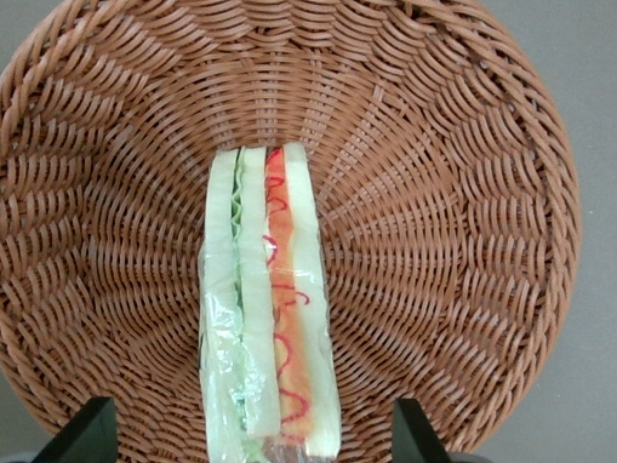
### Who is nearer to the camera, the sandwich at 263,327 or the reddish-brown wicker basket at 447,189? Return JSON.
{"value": "sandwich"}

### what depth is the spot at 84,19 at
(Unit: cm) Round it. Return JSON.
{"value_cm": 19}

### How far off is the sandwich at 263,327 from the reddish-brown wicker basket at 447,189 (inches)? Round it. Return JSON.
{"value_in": 5}

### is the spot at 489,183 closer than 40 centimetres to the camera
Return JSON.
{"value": true}

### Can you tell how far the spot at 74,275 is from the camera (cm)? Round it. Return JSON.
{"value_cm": 26}

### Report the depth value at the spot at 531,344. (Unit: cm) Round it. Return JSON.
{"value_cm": 24}

